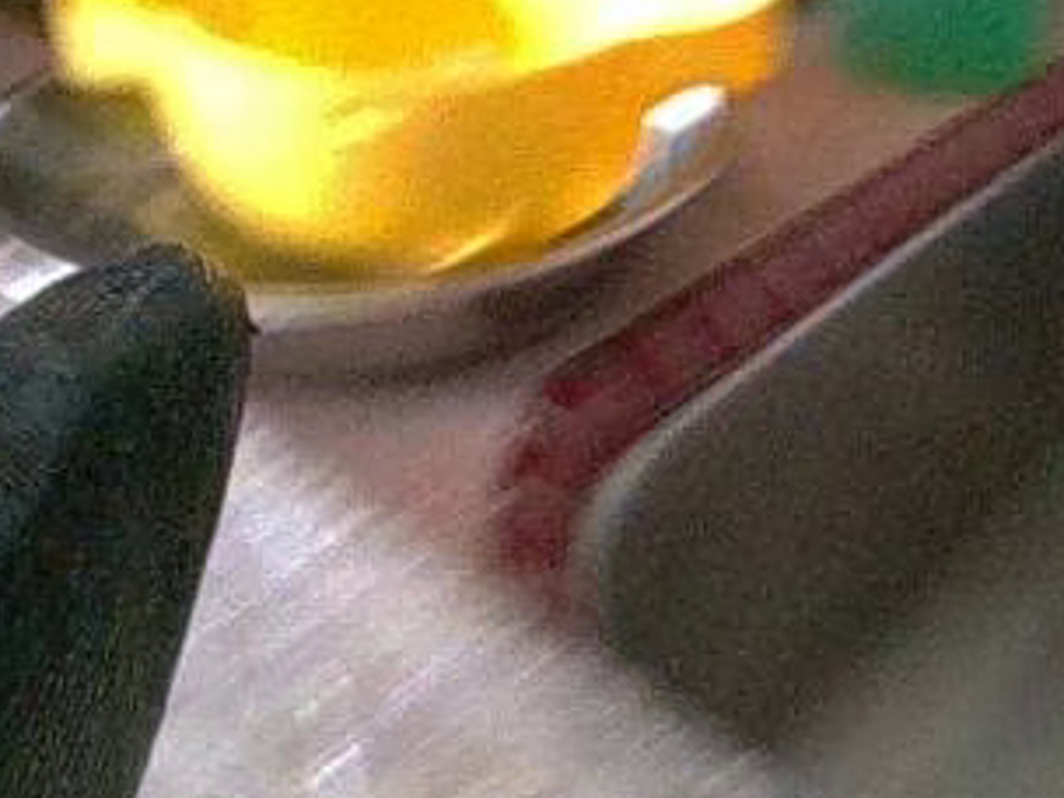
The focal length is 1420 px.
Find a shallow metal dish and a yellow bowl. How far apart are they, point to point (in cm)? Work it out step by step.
Shallow metal dish: pixel (64, 173), depth ≈ 29.5 cm
Yellow bowl: pixel (414, 85), depth ≈ 26.1 cm
Gap in the image plane ≈ 7.9 cm
Depth gap = 29.5 − 26.1 = 3.4 cm
Straight-line distance = √(gap in the image plane² + depth gap²) = √(7.9² + 3.4²) = 8.6 cm
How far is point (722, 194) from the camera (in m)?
0.336
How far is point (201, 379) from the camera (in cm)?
9.0
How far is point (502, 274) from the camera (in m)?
0.268
